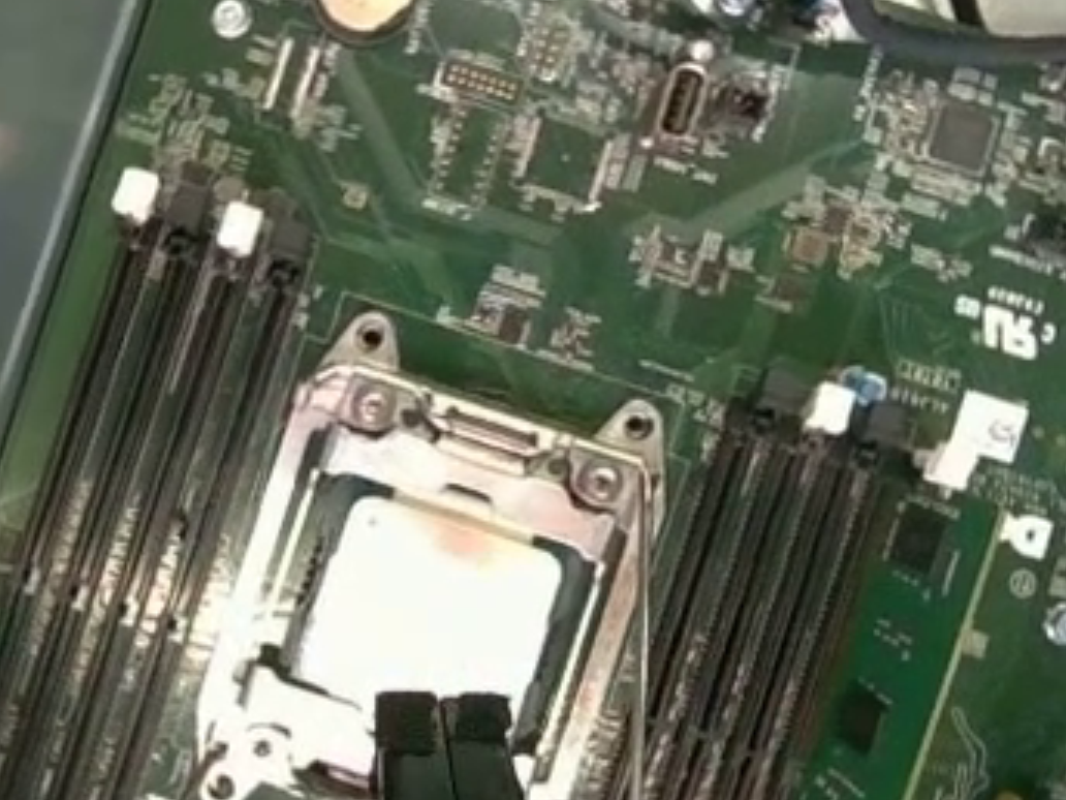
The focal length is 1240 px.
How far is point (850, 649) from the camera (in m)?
0.233
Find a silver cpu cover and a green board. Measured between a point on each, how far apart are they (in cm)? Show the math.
Silver cpu cover: pixel (450, 547), depth ≈ 23.5 cm
Green board: pixel (856, 215), depth ≈ 24.4 cm
Gap across the image ≈ 10.3 cm
Depth gap = 24.4 - 23.5 = 0.9 cm
Straight-line distance = √(gap across the image² + depth gap²) = √(10.3² + 0.9²) = 10.3 cm
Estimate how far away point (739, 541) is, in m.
0.240
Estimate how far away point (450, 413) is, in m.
0.238
